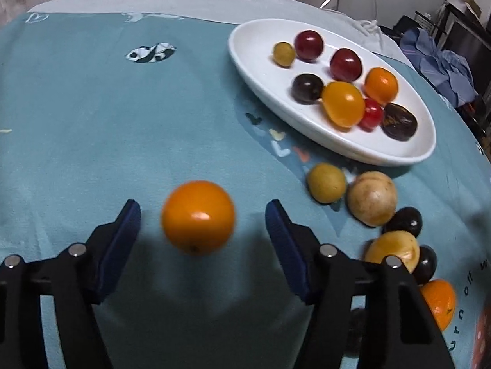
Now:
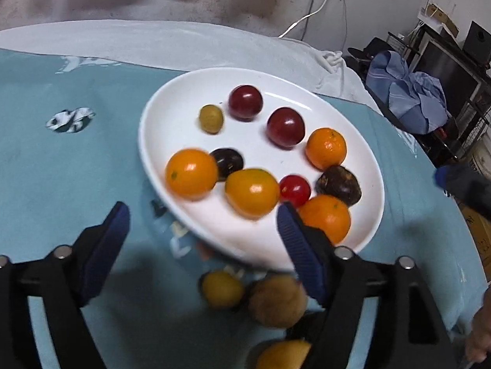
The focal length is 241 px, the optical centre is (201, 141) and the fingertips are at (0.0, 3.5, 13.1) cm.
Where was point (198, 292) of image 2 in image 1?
[303, 187]
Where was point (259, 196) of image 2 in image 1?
[352, 104]
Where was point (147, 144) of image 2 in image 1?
[242, 62]
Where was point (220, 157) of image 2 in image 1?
[307, 81]
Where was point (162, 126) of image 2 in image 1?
[246, 54]
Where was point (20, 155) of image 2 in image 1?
[97, 82]
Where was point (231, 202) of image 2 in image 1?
[328, 111]
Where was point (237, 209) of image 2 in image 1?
[332, 119]
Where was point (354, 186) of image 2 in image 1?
[410, 114]
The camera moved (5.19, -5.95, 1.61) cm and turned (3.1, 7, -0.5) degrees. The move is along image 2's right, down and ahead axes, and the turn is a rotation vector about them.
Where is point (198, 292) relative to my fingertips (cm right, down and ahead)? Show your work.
Match in image 1: (303, 187)
Lens distortion: too large to triangulate
Estimated depth ≈ 13.7 cm
Right of the camera ≈ -0.2 cm
Down from the camera ≈ 10.1 cm
Offset = (right, down, depth) − fingertips = (-0.2, 10.1, 13.7) − (0.0, 3.5, 13.1) = (-0.2, 6.6, 0.6) cm
Would the fingertips close on that exact spot? no
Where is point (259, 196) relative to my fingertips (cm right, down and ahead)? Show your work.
Match in image 1: (352, 104)
Lens distortion: too large to triangulate
Estimated depth ≈ 16.3 cm
Right of the camera ≈ 4.0 cm
Down from the camera ≈ 3.9 cm
Offset = (right, down, depth) − fingertips = (4.0, 3.9, 16.3) − (0.0, 3.5, 13.1) = (4.0, 0.4, 3.2) cm
Would the fingertips close on that exact spot? no
